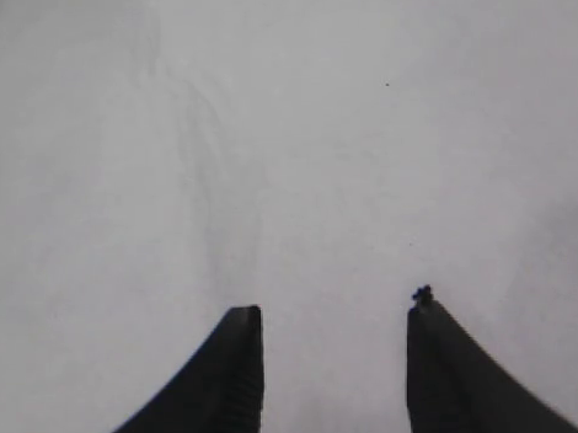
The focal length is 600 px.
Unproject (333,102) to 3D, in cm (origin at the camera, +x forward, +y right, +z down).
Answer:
(27.7, 2.1, -5.3)

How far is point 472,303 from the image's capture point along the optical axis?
206 millimetres

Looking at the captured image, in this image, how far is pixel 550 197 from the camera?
0.216 metres

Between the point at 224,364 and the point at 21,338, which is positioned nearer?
the point at 224,364

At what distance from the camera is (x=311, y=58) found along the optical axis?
0.979ft

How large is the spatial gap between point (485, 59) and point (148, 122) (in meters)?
0.169

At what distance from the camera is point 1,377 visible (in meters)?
0.258

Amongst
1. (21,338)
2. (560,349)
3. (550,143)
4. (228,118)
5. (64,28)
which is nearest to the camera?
(560,349)

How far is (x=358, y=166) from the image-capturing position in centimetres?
25.3

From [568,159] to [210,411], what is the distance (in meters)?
0.184

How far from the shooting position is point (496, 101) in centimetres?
24.6

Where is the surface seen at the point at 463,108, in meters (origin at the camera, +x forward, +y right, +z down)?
(0.250, 0.074, -0.045)

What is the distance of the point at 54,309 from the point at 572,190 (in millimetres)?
213

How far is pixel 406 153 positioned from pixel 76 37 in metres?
0.240

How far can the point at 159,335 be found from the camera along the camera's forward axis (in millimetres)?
243

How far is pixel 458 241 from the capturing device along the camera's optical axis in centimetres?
21.9

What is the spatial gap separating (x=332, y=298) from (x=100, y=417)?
0.309 ft

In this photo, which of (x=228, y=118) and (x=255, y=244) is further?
(x=228, y=118)

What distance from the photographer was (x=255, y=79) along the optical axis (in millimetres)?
304

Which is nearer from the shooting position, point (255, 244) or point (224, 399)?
point (224, 399)

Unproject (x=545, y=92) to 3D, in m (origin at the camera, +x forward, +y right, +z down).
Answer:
(0.240, 0.105, -0.050)

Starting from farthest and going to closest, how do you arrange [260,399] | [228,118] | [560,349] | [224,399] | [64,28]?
[64,28]
[228,118]
[560,349]
[260,399]
[224,399]

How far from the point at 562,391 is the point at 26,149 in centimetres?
28.3
